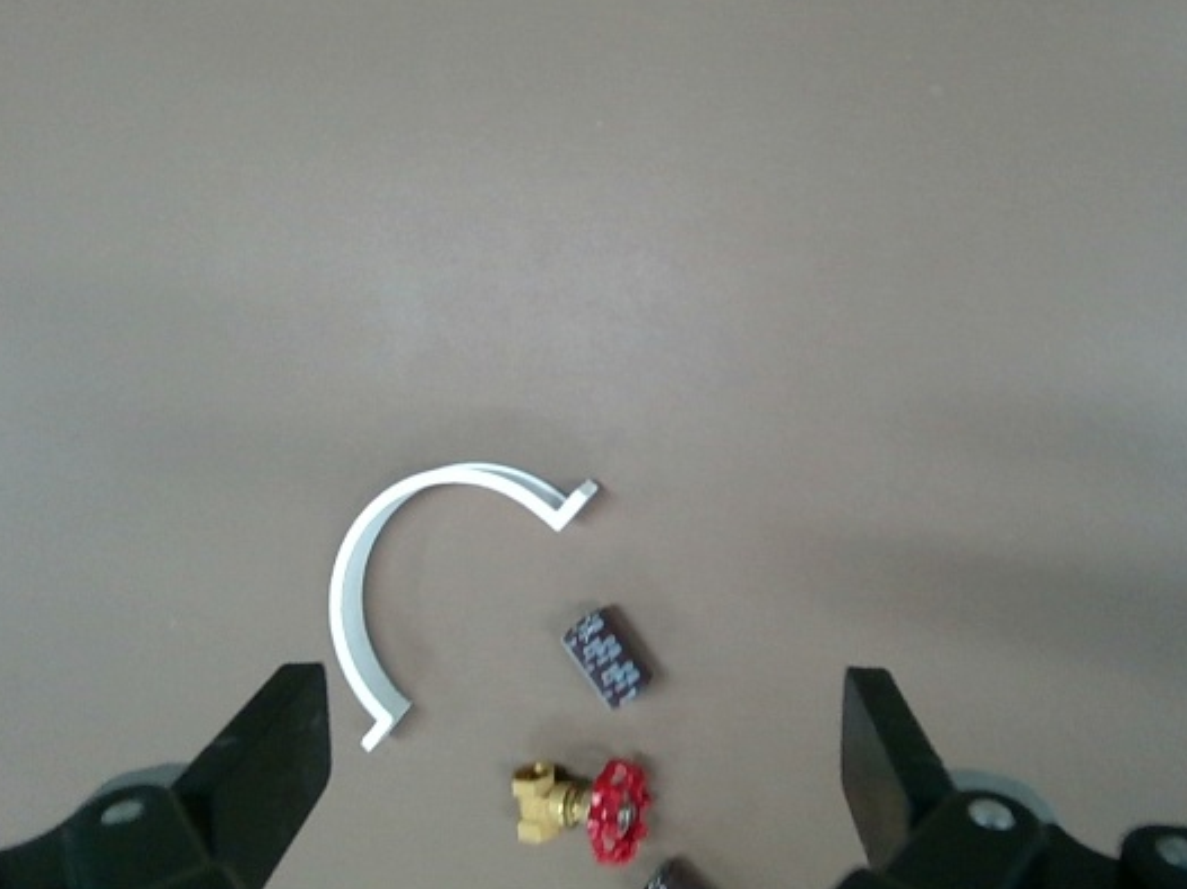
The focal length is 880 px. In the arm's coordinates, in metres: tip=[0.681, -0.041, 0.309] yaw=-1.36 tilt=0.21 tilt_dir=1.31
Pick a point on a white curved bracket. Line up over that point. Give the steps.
White curved bracket: at (510, 482)
Where the gripper would land: (732, 504)
Error right in the image ≈ -0.116 m
Error up in the image ≈ 0.014 m
Image right, in the arm's axes = (cos(yaw), sin(yaw)) = (cos(-1.36), sin(-1.36)) = (0.209, -0.978)
Image up, in the arm's axes = (-sin(yaw), cos(yaw)) = (0.978, 0.209)
Move = error right × image right + error up × image up = -0.116 × (0.209, -0.978) + 0.014 × (0.978, 0.209) = (-0.011, 0.116) m
Goal = tip + move = (0.681, -0.041) + (-0.011, 0.116) = (0.670, 0.075) m
Distance to move = √((-0.011)² + 0.116²) = 0.117 m
Lined up already (within 0.02 m)? 0.117 ≥ 0.02, so no
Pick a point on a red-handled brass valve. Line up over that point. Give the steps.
Red-handled brass valve: at (611, 804)
Where the gripper would land: (732, 504)
Error right in the image ≈ -0.061 m
Error up in the image ≈ -0.150 m
Image right, in the arm's axes = (cos(yaw), sin(yaw)) = (cos(-1.36), sin(-1.36)) = (0.209, -0.978)
Image up, in the arm's axes = (-sin(yaw), cos(yaw)) = (0.978, 0.209)
Move = error right × image right + error up × image up = -0.061 × (0.209, -0.978) + (-0.150) × (0.978, 0.209) = (-0.159, 0.028) m
Goal = tip + move = (0.681, -0.041) + (-0.159, 0.028) = (0.522, -0.013) m
Distance to move = √((-0.159)² + 0.028²) = 0.161 m
Lined up already (within 0.02 m)? 0.161 ≥ 0.02, so no
